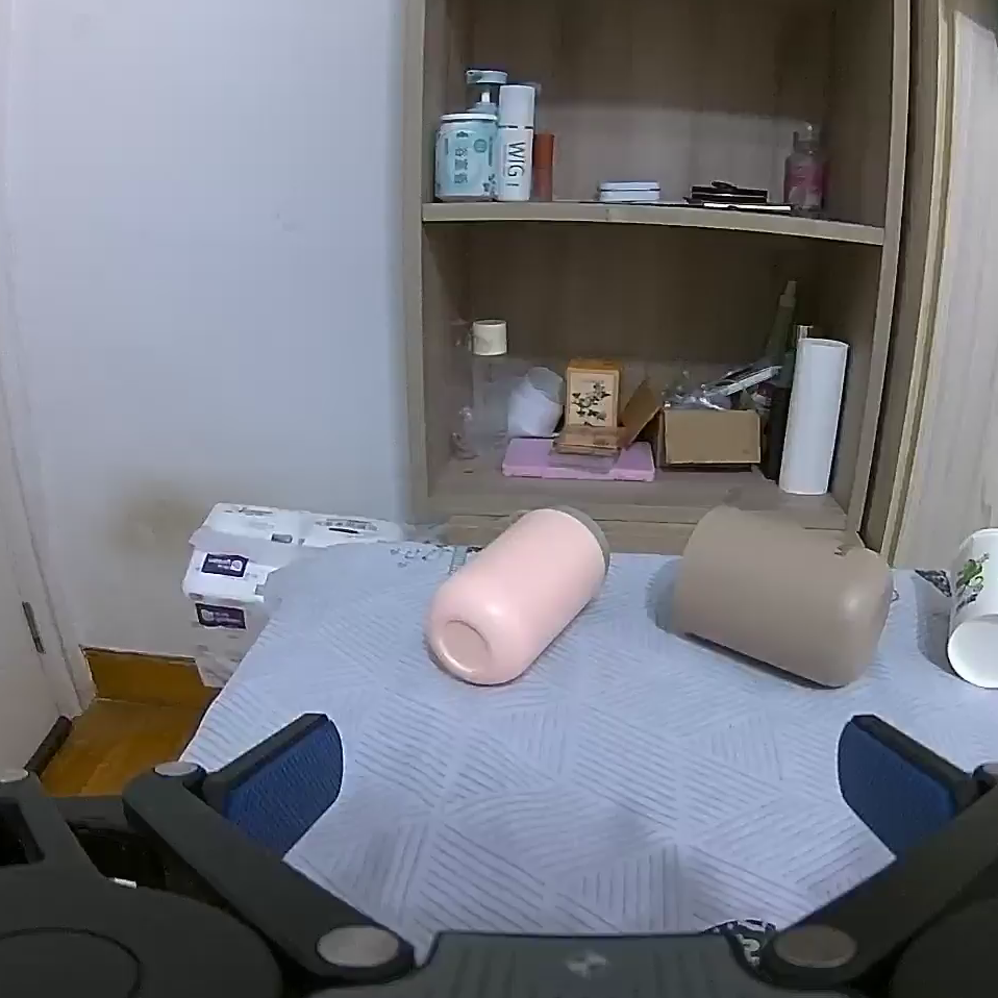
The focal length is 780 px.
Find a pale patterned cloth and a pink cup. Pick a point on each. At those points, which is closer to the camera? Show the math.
Pale patterned cloth: at (572, 792), depth ~ 32.6 cm
Pink cup: at (518, 592), depth ~ 38.0 cm
Comparison: 32.6 < 38.0
Closer to the camera: pale patterned cloth
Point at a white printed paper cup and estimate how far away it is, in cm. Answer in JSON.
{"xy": [997, 608], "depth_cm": 38.2}
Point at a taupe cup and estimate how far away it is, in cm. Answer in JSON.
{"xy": [780, 592], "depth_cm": 38.4}
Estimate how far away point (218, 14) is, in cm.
87.9
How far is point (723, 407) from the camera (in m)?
0.938
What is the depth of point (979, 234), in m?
0.628
